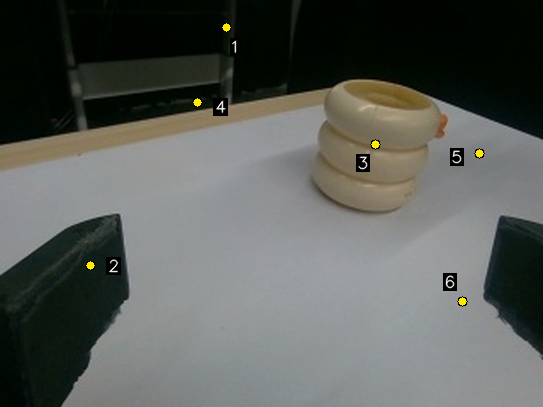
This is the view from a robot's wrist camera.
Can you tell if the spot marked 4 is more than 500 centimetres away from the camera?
No
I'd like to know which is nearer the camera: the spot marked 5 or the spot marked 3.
spot marked 3
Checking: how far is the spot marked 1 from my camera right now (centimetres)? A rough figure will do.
174
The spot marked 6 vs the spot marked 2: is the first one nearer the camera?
No
